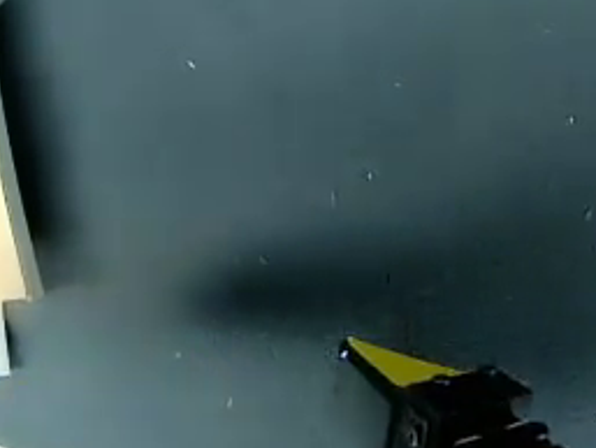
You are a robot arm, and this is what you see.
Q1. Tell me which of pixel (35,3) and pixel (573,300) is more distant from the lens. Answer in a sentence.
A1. Between pixel (35,3) and pixel (573,300), the greater distance from the camera belongs to pixel (35,3).

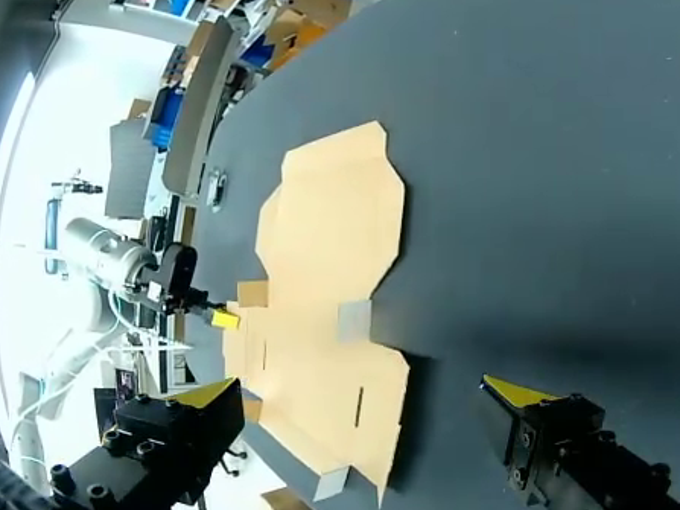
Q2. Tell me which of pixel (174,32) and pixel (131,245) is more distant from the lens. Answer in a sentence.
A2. Between pixel (174,32) and pixel (131,245), the greater distance from the camera belongs to pixel (174,32).

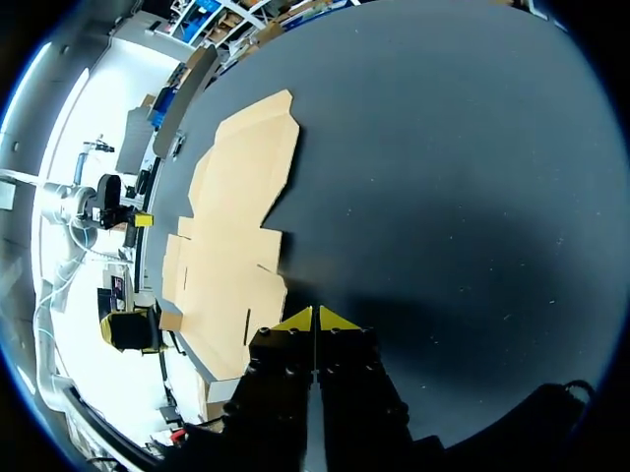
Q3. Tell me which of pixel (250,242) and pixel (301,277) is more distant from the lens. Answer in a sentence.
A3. Between pixel (250,242) and pixel (301,277), the greater distance from the camera belongs to pixel (250,242).

